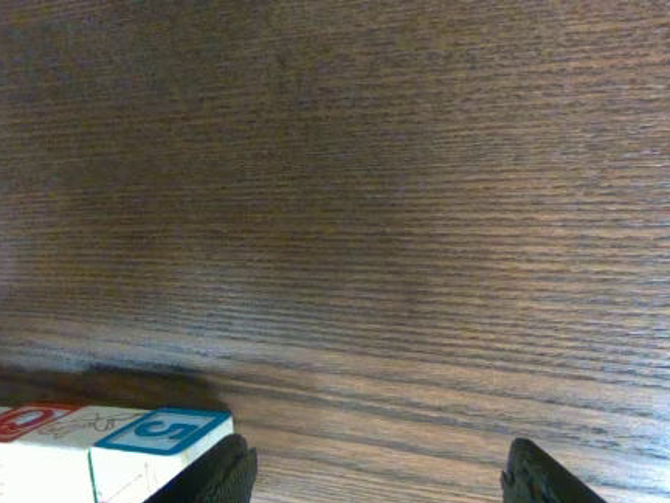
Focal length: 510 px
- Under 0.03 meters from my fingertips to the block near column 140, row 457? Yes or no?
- No.
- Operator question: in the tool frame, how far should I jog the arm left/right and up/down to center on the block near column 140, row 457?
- Left 0.065 meters; down 0.031 meters.
